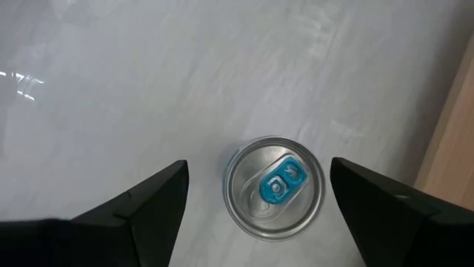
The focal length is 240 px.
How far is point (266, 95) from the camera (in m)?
0.266
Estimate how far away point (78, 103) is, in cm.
24.9
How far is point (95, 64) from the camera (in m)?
0.253
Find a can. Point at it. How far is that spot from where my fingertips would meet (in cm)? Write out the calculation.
Where the fingertips would meet: at (260, 175), depth: about 10.9 cm
Can: at (274, 177), depth: about 12.6 cm
Forward = object depth - fingertip depth = 12.6 - 10.9 = 1.7 cm
Right of the fingertips: about 0.9 cm
Down from the fingertips: about 0.4 cm
Distance = sqrt(forward^2 + right^2 + down^2) = sqrt(1.7^2 + 0.9^2 + 0.4^2) = 2.0 cm
